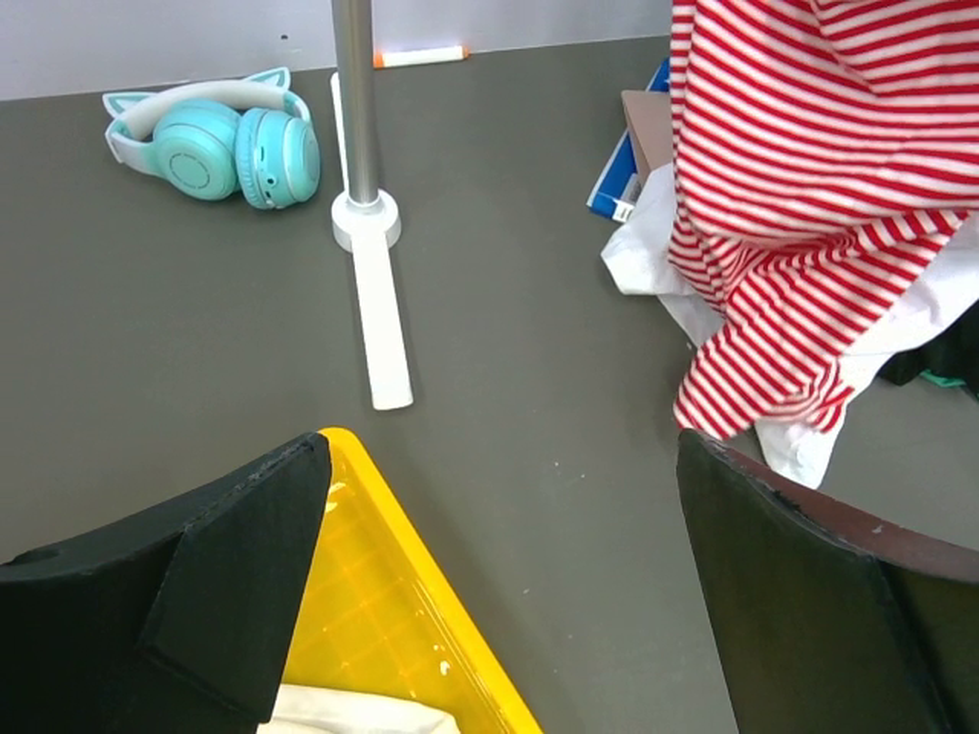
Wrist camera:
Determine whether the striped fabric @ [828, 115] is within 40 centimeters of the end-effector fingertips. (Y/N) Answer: Y
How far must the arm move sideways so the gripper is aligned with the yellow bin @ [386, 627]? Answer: Left by 7.3 centimeters
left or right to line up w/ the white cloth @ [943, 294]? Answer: Right
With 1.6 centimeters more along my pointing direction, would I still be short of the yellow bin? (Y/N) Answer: Y
